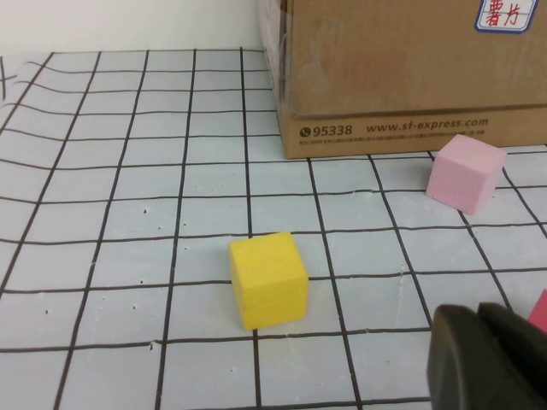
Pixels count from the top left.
1. Is it false that the pink cube located at (464, 173) sits right of the photo's centre?
no
2. Cutting away the image from the top down, is the pink cube located at (464, 173) gone before the yellow cube located at (267, 279)?
yes
3. If you subtract the horizontal image position of the yellow cube located at (267, 279) from that of the pink cube located at (464, 173), measured from the left edge, is the result positive?
yes
